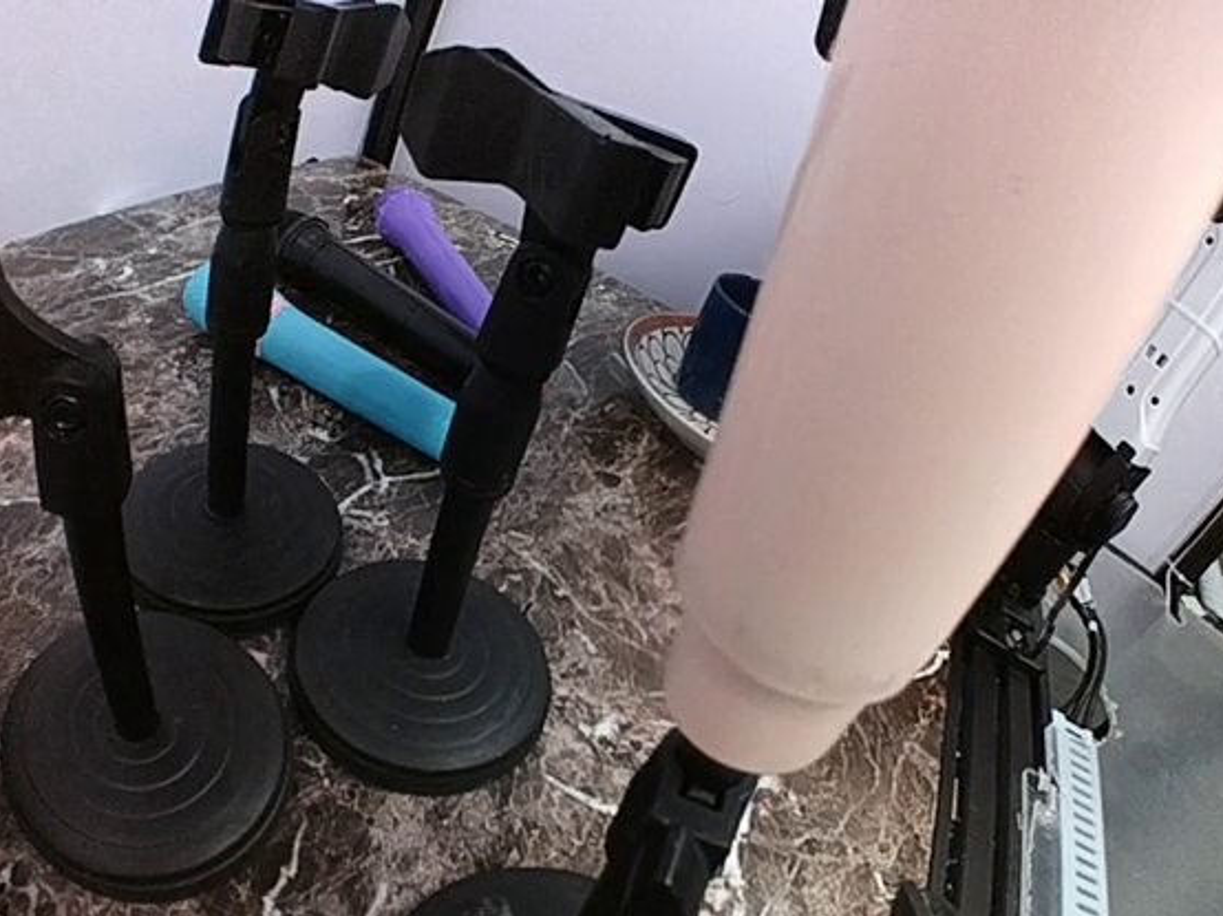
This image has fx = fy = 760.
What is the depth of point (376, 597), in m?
0.293
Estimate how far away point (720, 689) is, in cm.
8.1
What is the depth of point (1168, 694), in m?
0.552
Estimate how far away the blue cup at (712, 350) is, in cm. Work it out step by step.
Real size ≈ 10.1 cm
Edges: (694, 407), (736, 275)
Size in pixels = √((736 - 694)² + (407 - 275)²) = 139 px
Distance from the camera = focal length · real size / size in pixels = 760 · 10.1 / 139 = 55.2 cm
